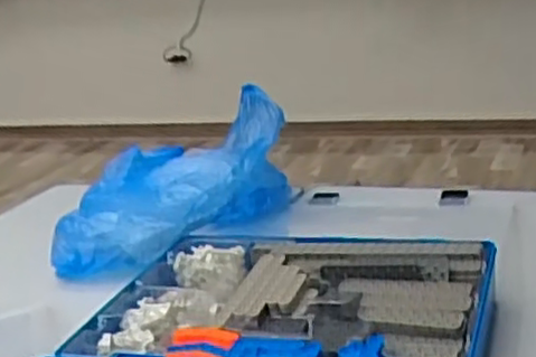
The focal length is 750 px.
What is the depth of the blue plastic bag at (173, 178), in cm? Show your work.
Edges: (51, 250), (284, 121)
Actual span ≈ 38.0 cm
Apparent span = √((284 - 51)² + (250 - 121)²) = 266 px
Distance = focal length × actual span / apparent span = 750 × 38.0 / 266 = 107.1 cm
